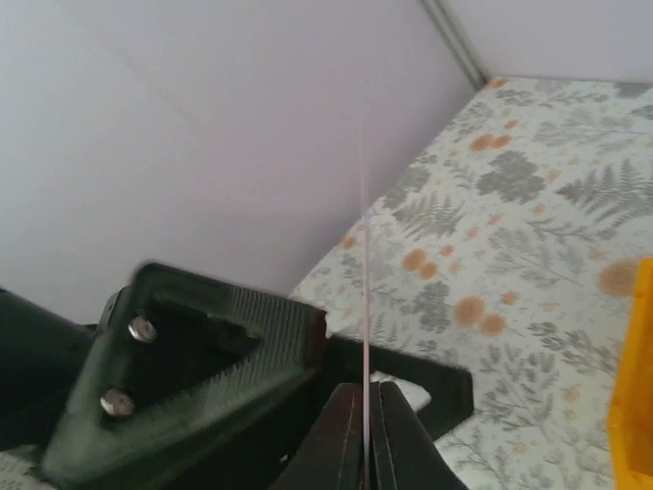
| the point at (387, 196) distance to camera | 81.2 centimetres |
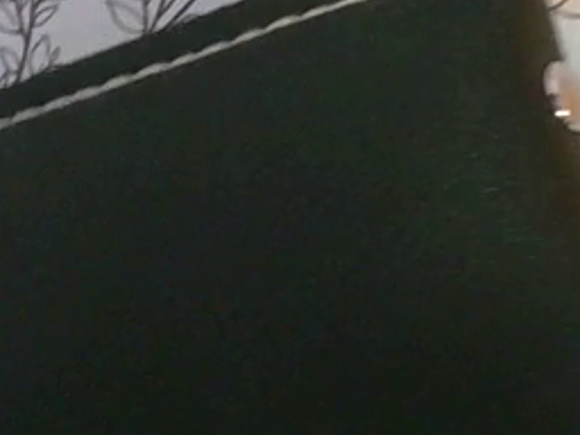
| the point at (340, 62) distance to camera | 8.7 centimetres |
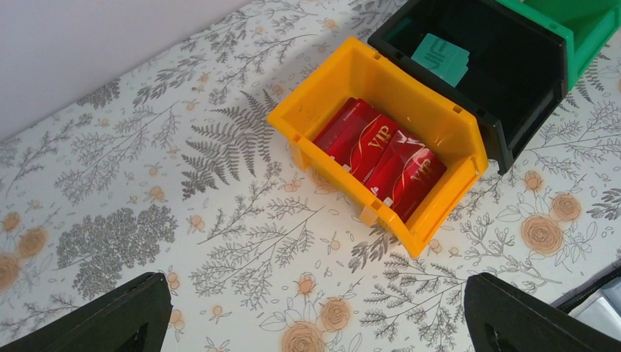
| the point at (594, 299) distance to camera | 28.6 centimetres |
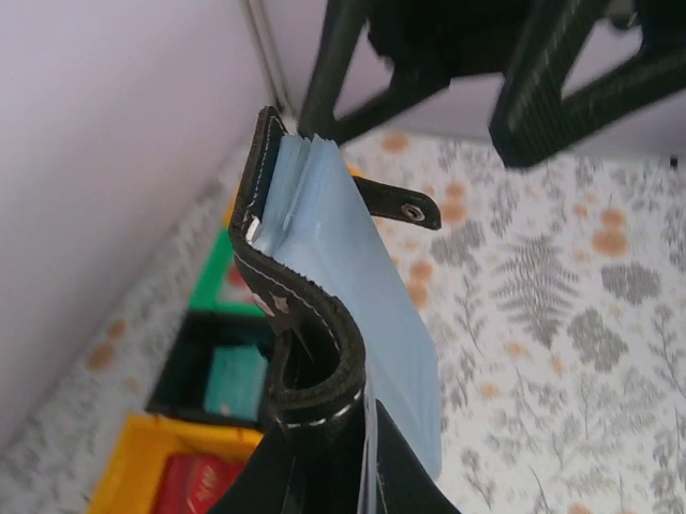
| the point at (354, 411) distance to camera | 6.5 centimetres |
